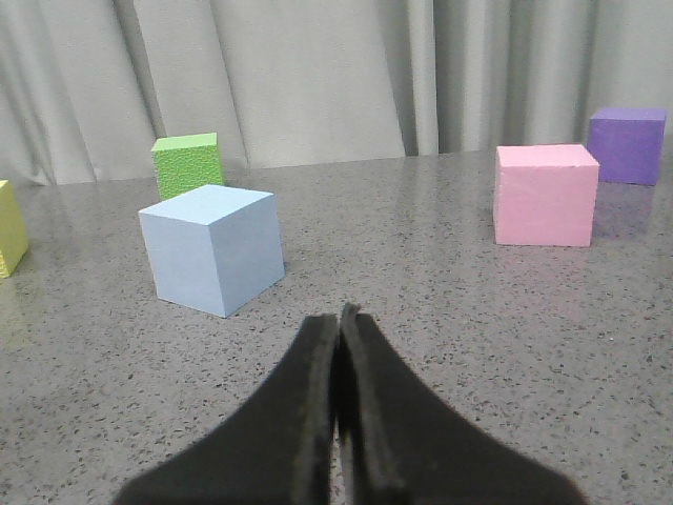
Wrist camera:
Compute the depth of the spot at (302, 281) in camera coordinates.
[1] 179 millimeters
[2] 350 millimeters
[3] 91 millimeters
2
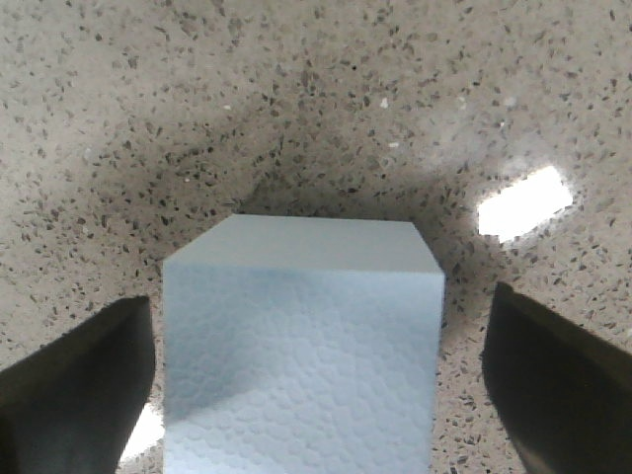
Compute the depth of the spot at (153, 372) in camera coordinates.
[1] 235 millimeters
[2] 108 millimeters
2
